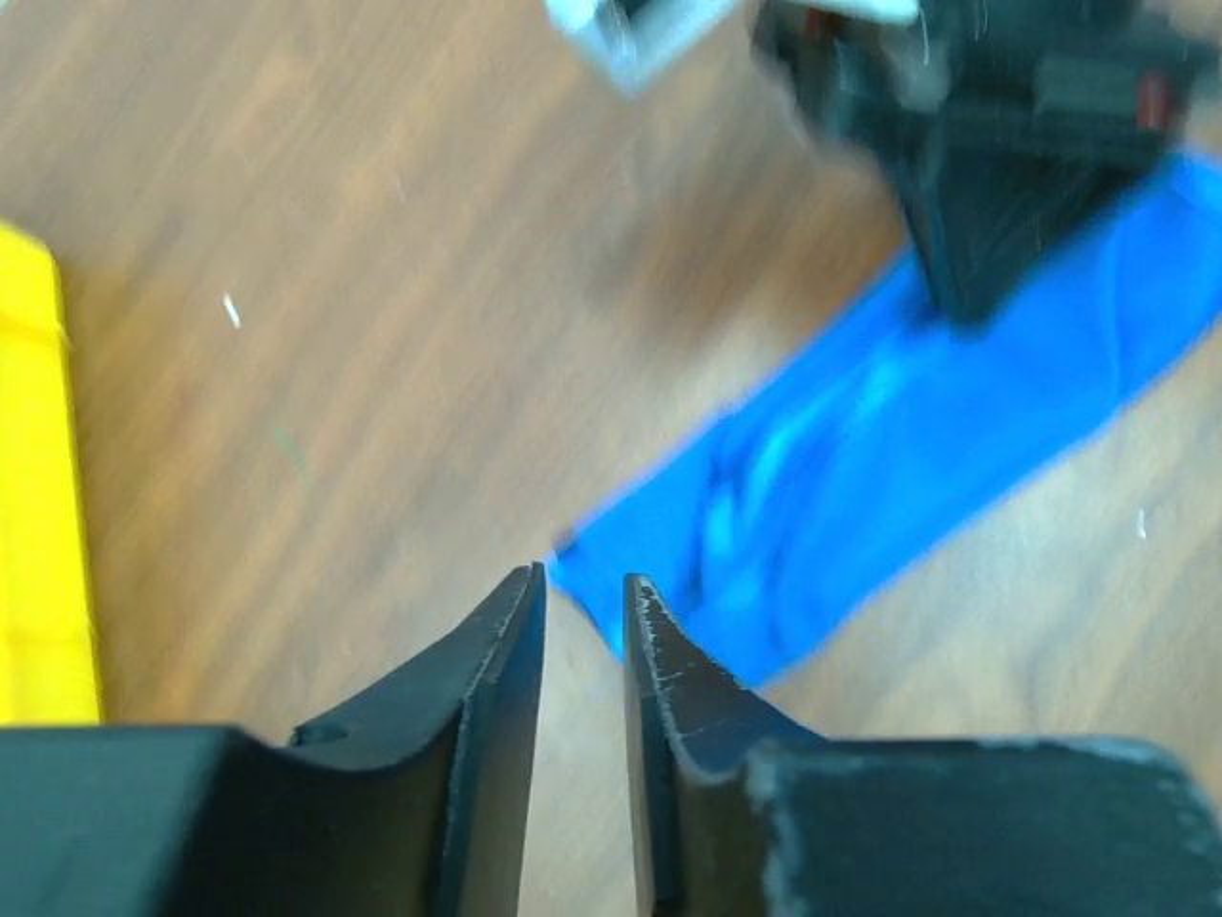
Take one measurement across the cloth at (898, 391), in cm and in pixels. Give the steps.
True span ≈ 8.1 cm
Opposite edges: (842, 319), (986, 505)
Apparent span = √((986 − 842)² + (505 − 319)²) = 235 px
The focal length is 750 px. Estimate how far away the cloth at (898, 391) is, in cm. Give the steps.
Depth = focal length × true span ÷ apparent span = 750 × 8.1 ÷ 235 = 25.9 cm
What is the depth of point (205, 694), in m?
0.294
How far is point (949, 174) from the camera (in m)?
0.197
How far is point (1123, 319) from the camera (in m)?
0.242
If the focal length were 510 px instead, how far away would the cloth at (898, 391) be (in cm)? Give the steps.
Depth = focal length × true span ÷ apparent span = 510 × 8.1 ÷ 235 = 17.6 cm
